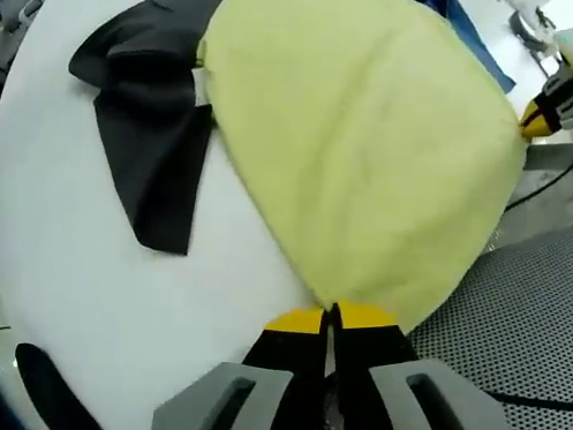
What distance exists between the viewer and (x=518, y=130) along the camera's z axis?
0.194 m

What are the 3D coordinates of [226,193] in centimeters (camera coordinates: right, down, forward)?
(-3.4, -1.2, 13.5)

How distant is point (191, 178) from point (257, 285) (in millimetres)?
69

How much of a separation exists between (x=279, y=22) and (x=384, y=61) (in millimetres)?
101

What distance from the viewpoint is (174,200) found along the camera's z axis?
0.128m

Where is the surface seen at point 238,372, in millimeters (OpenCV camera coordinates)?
(-16, 46, 59)

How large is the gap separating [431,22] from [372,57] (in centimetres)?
17.8

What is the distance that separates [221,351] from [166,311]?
37mm

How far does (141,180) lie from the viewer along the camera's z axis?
125 mm

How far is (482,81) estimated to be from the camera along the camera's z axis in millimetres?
202

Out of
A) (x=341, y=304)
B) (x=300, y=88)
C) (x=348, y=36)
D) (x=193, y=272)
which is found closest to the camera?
(x=341, y=304)

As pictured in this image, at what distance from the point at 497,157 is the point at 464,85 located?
0.297 feet

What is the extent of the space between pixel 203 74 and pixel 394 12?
0.246 metres

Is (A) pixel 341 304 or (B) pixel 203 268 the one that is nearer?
(A) pixel 341 304

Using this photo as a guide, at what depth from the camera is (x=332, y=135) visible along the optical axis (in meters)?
0.147

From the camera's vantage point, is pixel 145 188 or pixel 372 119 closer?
pixel 145 188

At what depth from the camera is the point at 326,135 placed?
5.77 inches

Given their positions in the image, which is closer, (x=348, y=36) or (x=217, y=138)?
(x=217, y=138)

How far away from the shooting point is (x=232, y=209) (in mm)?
134

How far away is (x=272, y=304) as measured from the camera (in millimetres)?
127

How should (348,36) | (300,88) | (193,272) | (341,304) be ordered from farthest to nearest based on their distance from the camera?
(348,36), (300,88), (193,272), (341,304)

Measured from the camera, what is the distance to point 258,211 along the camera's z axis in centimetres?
13.7

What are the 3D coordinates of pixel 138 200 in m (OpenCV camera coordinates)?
(-0.086, -0.007, 0.122)
